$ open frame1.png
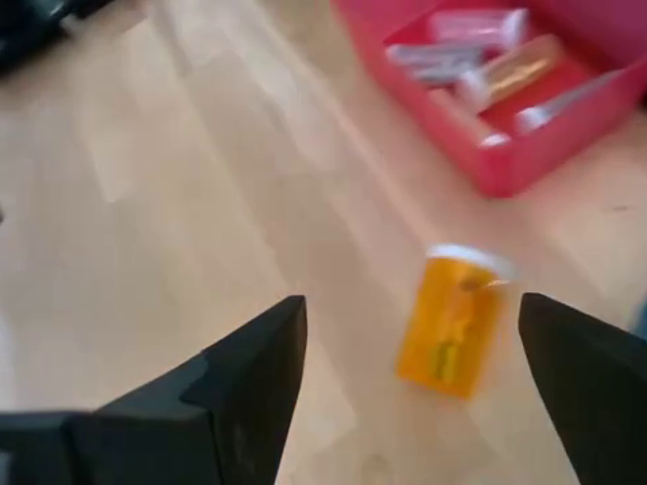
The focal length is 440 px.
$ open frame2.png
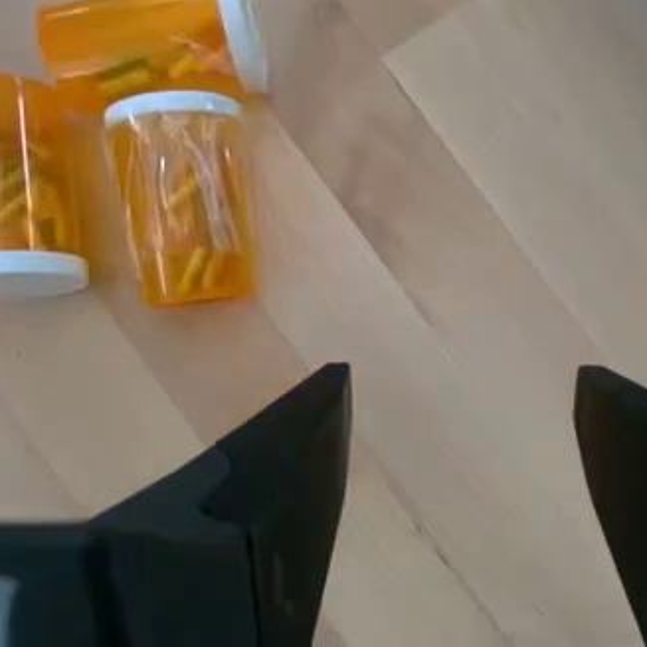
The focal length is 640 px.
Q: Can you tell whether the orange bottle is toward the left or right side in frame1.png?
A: Right
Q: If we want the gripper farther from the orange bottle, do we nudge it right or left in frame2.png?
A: Right
